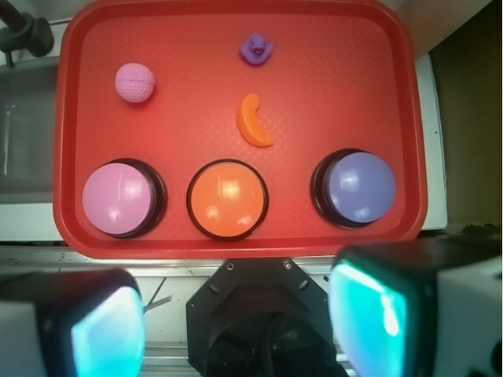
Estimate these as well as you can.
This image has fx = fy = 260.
Input: If the arm picks up objects in order from the right of the image to the left, which does it grab first, the purple-blue button seen at 357,188 or the purple duck?
Output: the purple-blue button
Input: If a scanner swept across the photo starting from its left edge, which would it reach first, the purple duck or the purple-blue button seen at 357,188?
Output: the purple duck
Input: Suppose two grippers wait at opposite side edges of the image. Which one, right or left, has the longer reach to the red tray seen at 338,71?
Output: left
Input: Pushing the pink button seen at 120,199 in a straight line until it touches the orange button seen at 226,199: which way does the pink button seen at 120,199 travel in the camera's view, left or right?
Output: right
Input: I want a half-size crop that includes the part of the red tray seen at 338,71. Which half do I discard, right or left?
Output: left
Input: Answer true or false: the orange button seen at 226,199 is to the right of the pink ball.
Output: true
